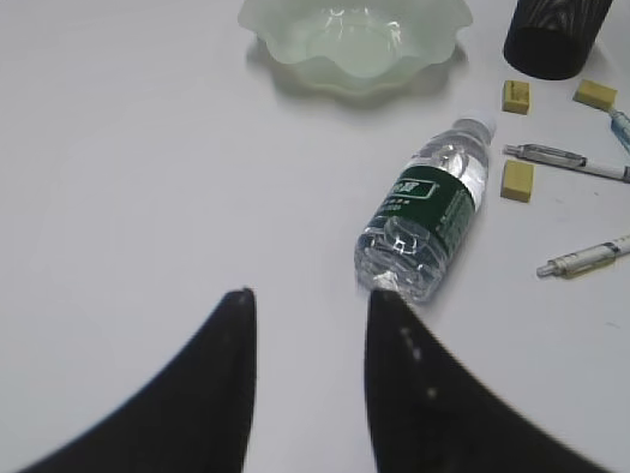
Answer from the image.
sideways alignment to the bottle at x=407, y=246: Right by 6.5 cm
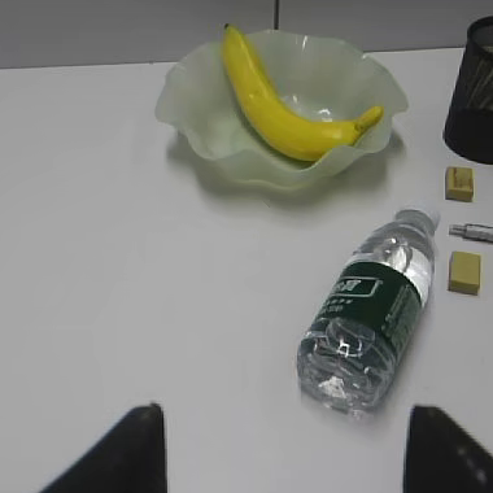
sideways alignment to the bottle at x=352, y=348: Right by 4.4 cm
